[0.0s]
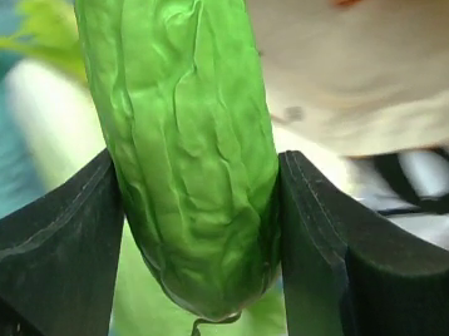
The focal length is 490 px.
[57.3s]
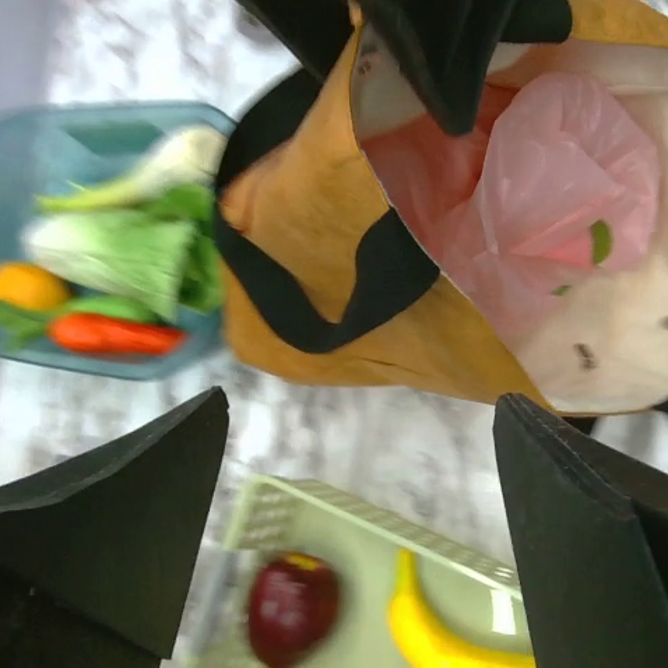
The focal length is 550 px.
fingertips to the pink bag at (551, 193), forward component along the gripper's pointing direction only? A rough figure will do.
about 0.18 m
